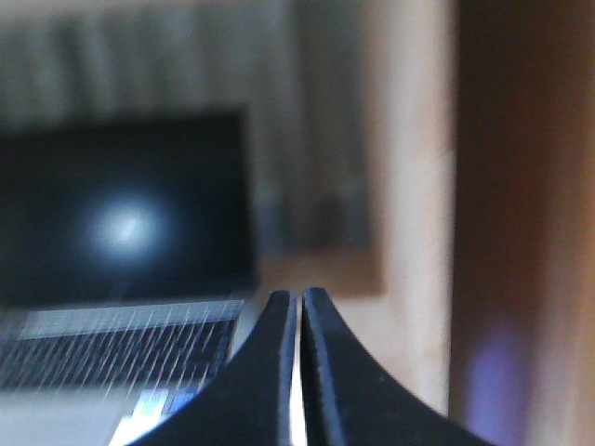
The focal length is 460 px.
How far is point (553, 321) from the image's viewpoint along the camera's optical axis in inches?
14.73

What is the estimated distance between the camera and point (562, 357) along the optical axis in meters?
0.365

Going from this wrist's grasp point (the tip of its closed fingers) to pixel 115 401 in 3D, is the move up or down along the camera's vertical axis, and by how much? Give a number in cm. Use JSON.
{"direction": "down", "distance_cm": 12.1}

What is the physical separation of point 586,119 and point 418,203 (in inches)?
5.20

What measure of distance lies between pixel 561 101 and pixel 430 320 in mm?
211

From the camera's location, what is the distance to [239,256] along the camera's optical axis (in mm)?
517

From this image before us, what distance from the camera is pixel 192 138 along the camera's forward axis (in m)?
0.523

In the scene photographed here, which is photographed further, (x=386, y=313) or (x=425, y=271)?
(x=386, y=313)

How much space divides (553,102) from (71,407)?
0.457 metres

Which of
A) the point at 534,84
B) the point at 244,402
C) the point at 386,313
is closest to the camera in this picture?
the point at 244,402

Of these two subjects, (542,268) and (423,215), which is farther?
(542,268)

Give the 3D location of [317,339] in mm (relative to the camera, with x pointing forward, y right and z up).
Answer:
(89, 4, -25)

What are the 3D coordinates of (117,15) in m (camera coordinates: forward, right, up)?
(0.718, -0.283, 0.305)

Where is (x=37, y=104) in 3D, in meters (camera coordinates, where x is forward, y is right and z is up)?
(0.748, -0.424, 0.172)

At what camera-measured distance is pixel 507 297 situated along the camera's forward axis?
464 millimetres

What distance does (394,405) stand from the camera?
6.8 centimetres

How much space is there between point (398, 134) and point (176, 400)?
0.887 feet

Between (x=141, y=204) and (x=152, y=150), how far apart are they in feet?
0.210

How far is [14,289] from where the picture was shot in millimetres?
615

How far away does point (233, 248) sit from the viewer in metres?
0.517

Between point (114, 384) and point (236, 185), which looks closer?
point (114, 384)

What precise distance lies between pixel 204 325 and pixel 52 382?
0.134m

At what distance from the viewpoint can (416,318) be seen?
342mm

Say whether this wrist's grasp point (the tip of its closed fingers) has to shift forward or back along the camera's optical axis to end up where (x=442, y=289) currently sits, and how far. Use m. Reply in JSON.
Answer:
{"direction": "forward", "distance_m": 0.178}

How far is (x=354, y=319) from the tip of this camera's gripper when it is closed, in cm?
35.4

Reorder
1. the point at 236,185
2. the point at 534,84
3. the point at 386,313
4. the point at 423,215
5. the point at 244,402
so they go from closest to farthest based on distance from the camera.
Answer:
the point at 244,402
the point at 423,215
the point at 534,84
the point at 386,313
the point at 236,185

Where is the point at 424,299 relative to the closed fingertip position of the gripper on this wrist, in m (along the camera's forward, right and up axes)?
(0.188, 0.085, -0.031)
